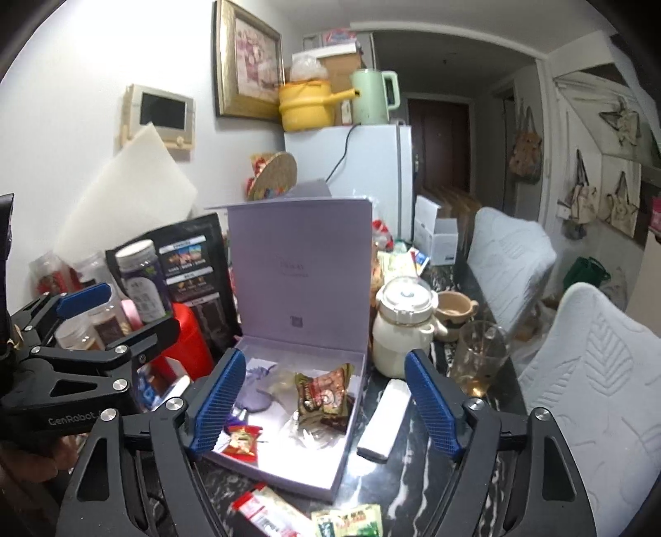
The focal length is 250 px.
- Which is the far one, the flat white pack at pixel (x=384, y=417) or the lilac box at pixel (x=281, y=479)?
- the flat white pack
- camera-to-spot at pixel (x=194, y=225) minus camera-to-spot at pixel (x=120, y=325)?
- 13.1 centimeters
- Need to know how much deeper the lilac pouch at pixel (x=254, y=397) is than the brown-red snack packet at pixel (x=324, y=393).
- 4.7 centimeters
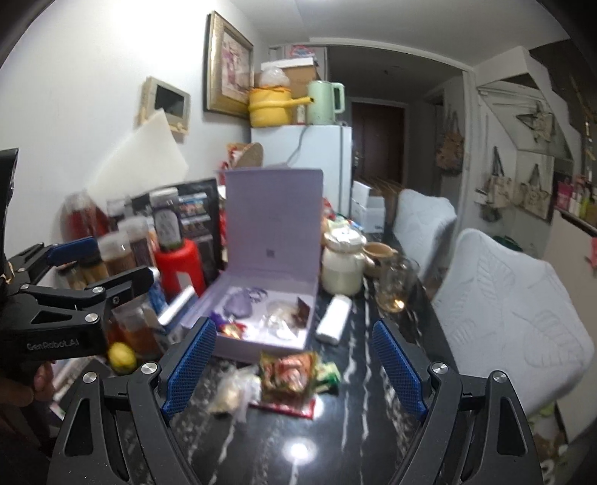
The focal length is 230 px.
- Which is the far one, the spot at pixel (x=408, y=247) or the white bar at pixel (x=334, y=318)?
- the spot at pixel (x=408, y=247)
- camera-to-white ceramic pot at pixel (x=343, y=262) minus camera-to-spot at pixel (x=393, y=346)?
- 40.1 centimeters
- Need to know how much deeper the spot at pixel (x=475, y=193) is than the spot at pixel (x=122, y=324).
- 124.4 centimeters
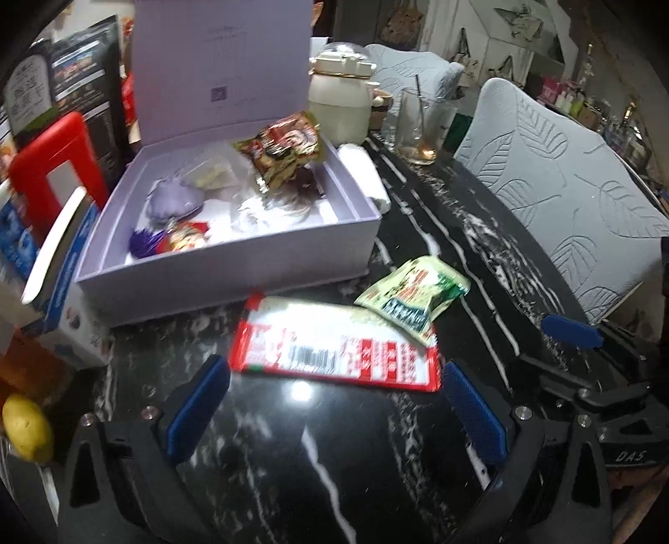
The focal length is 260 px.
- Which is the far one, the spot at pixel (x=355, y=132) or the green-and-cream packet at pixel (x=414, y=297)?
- the spot at pixel (x=355, y=132)
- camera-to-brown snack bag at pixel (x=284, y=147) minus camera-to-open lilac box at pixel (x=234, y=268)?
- 5.0 centimeters
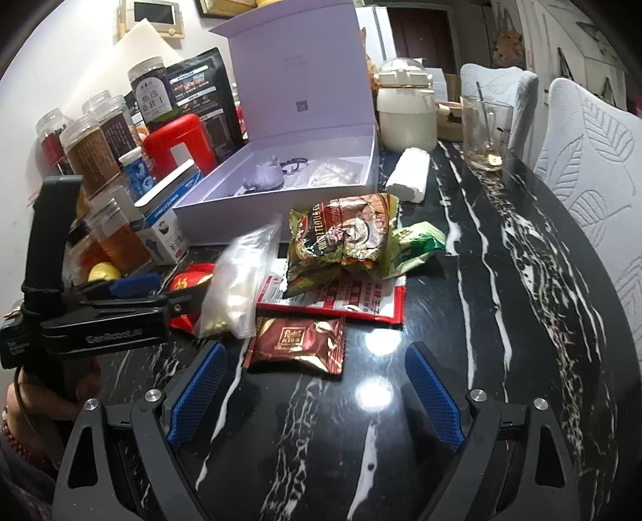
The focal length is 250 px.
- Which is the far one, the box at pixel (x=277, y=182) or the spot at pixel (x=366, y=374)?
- the box at pixel (x=277, y=182)
